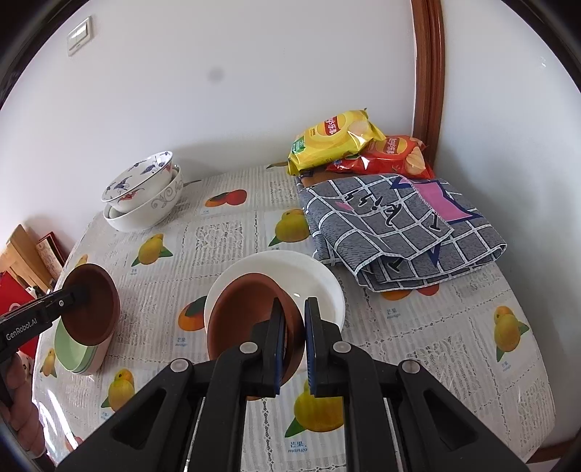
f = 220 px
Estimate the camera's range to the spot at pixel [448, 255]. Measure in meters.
0.241 m.
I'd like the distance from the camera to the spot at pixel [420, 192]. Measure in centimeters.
29.5 cm.
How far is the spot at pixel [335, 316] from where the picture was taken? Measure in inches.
7.0 in.
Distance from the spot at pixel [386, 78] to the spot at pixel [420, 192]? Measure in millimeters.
338 mm.
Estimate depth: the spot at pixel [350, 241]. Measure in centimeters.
22.1 cm.
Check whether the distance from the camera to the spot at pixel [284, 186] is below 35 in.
Yes.
